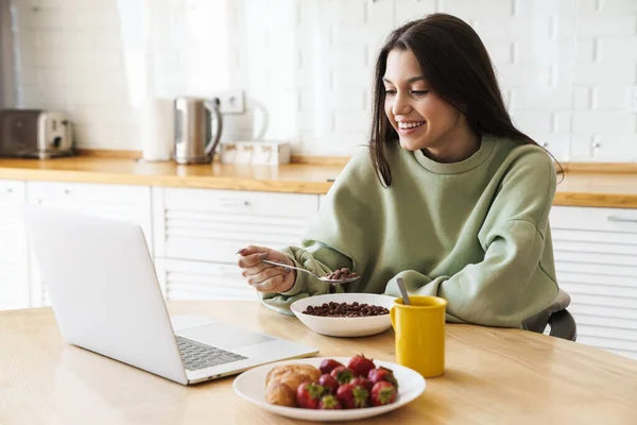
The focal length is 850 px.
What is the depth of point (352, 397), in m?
1.033
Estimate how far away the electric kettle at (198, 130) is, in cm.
354.1
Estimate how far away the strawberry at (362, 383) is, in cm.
105.2
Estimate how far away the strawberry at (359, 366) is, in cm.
109.2
